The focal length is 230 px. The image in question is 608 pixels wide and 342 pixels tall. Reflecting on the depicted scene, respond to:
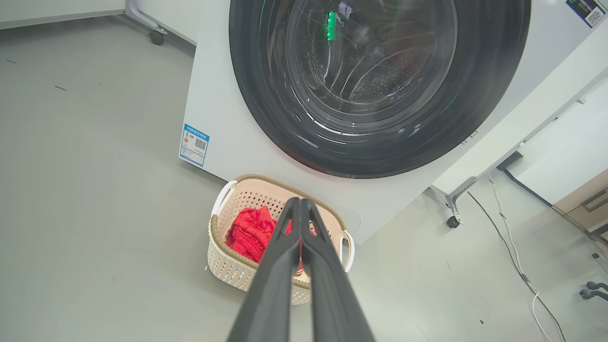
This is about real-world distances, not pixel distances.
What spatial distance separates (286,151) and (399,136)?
9.45 inches

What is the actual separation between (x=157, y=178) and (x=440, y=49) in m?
0.659

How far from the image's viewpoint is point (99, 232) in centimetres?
42.3

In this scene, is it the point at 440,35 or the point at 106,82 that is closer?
the point at 440,35

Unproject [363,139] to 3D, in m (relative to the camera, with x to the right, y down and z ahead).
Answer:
(0.121, -0.088, 0.485)

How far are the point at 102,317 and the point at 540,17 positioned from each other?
2.716 ft

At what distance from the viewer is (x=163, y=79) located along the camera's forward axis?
820 mm

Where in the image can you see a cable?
(517, 266)

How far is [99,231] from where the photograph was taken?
424 mm

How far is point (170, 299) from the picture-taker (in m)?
0.421

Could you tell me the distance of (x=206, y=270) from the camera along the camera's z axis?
493 millimetres

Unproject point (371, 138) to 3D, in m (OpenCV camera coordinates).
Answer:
(0.136, -0.090, 0.480)

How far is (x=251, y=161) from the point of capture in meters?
0.566

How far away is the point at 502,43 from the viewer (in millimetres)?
331

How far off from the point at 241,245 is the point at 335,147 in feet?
0.933

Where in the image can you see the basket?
[223, 266]

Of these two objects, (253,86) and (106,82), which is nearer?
(253,86)

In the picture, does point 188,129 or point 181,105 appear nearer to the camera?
point 188,129

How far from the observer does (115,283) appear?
388 millimetres
